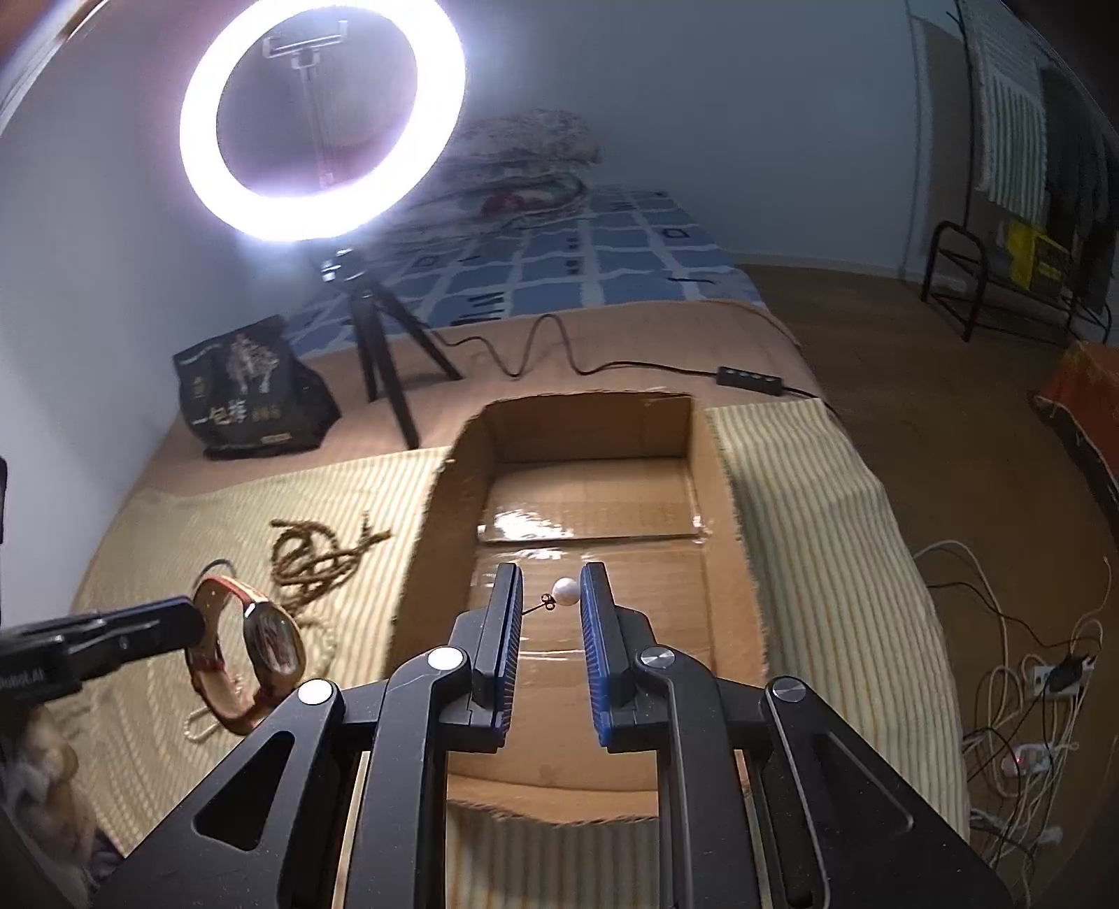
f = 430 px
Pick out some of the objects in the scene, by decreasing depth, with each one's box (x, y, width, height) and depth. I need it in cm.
1. folded blanket: [367, 110, 232, 140]; 88.5 cm
2. black plastic bag: [174, 316, 166, 143]; 41.8 cm
3. black power strip: [715, 366, 70, 30]; 38.1 cm
4. black tripod: [322, 250, 141, 200]; 35.7 cm
5. brown rope: [271, 515, 120, 101]; 32.1 cm
6. cardboard box: [390, 392, 376, 431]; 31.6 cm

